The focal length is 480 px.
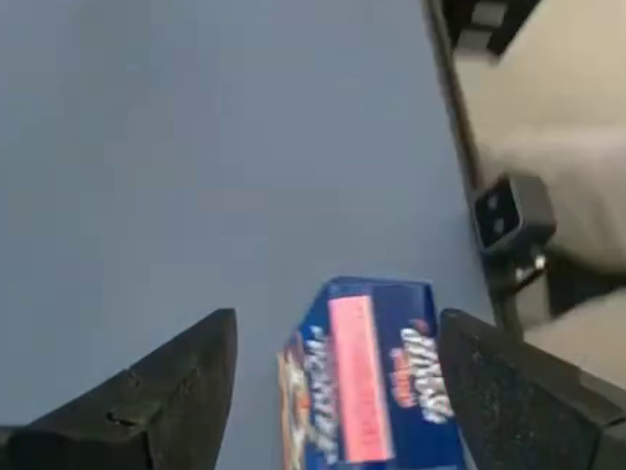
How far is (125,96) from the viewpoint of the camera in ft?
1.156

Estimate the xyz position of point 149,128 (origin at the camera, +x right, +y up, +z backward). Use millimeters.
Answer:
(-119, 77, -343)

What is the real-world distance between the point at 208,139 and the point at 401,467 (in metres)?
0.270

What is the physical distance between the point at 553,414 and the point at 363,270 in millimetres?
255

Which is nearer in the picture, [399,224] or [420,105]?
[399,224]

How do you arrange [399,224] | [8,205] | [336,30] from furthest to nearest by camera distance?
[336,30] > [399,224] > [8,205]

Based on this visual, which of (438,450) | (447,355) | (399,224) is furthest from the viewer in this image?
(399,224)

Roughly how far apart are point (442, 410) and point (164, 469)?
0.115 meters

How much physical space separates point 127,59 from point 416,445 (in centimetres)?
35.0

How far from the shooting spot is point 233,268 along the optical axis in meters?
0.301

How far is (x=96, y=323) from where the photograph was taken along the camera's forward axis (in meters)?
0.266

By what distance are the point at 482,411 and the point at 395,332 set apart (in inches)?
3.20

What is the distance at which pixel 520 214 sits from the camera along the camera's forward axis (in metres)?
0.305

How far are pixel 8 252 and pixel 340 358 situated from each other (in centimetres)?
22.3

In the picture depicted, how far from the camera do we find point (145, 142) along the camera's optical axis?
336 millimetres

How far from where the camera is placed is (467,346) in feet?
0.298

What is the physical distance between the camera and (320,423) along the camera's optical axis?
7.14 inches

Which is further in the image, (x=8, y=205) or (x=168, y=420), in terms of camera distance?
(x=8, y=205)

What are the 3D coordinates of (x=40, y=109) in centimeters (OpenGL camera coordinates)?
(-19.2, 8.8, -32.9)

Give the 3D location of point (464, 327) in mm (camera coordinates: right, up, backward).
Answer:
(30, -18, -95)

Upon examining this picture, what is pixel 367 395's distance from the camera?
15.5cm

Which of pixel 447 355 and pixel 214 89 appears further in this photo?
pixel 214 89

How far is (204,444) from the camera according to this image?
0.081 m
